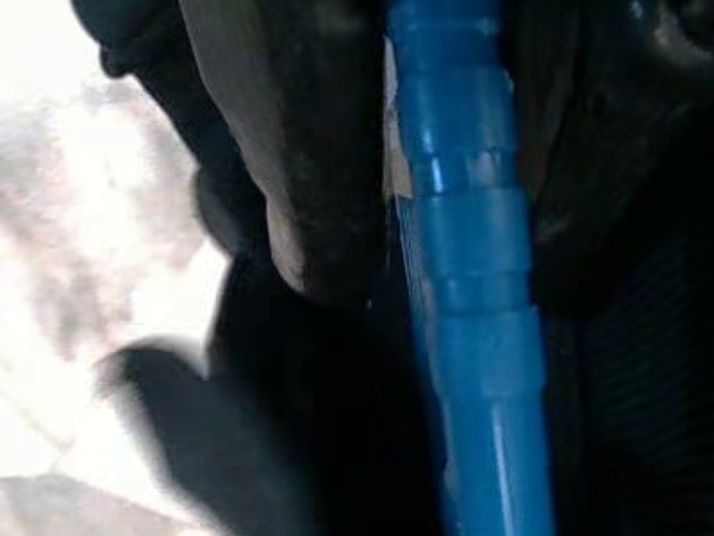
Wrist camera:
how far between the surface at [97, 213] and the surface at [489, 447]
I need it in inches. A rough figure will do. 29 in.
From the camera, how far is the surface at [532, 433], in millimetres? 66 mm.
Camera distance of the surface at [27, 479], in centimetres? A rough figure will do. 81 cm.
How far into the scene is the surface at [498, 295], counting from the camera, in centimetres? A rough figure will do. 6 cm.
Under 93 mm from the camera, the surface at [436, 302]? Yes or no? Yes.
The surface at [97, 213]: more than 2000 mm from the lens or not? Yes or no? No.
